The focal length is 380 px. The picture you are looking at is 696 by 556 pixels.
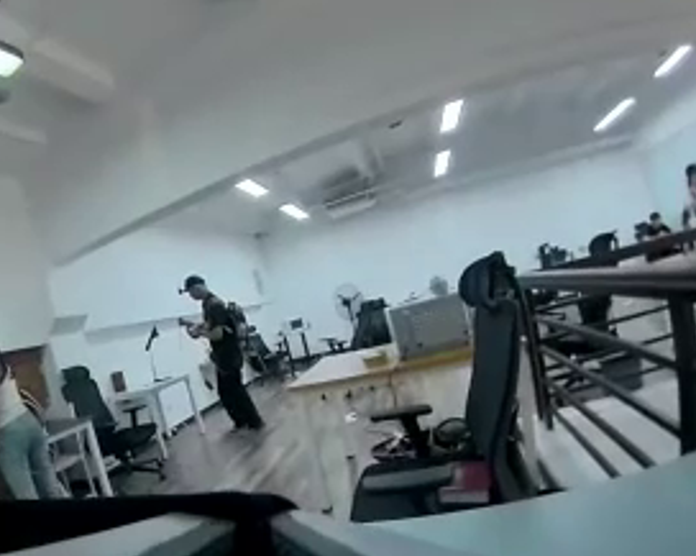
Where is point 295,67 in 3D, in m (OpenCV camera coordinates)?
(-0.297, -1.394, 2.422)

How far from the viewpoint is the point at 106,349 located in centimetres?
335.8

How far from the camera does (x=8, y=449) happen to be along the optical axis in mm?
1467

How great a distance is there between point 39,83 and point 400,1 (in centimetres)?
261.5

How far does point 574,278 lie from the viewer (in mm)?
1426

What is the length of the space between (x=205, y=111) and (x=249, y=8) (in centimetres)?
81.5

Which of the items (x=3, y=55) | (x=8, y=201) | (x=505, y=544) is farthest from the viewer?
(x=8, y=201)

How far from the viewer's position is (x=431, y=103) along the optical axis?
7.754 feet

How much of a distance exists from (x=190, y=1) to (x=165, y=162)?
1.195m

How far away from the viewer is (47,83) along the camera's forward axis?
2.234 meters

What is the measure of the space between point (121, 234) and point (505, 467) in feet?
9.934

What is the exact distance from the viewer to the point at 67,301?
119.01 inches

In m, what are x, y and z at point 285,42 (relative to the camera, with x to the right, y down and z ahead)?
(-0.359, -1.600, 2.424)

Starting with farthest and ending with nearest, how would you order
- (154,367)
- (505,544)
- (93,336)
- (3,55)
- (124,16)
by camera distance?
(154,367)
(93,336)
(124,16)
(3,55)
(505,544)

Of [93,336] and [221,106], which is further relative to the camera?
[93,336]

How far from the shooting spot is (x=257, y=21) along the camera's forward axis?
2449 mm

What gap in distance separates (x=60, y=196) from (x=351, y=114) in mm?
2584

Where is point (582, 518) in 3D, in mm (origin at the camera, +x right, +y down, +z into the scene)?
(347, 321, 465)

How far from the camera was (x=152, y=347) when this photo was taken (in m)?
4.043

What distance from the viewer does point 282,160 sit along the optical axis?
8.335ft

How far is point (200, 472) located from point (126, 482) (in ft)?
2.364

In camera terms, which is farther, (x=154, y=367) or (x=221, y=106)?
(x=154, y=367)

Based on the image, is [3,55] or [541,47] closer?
[3,55]
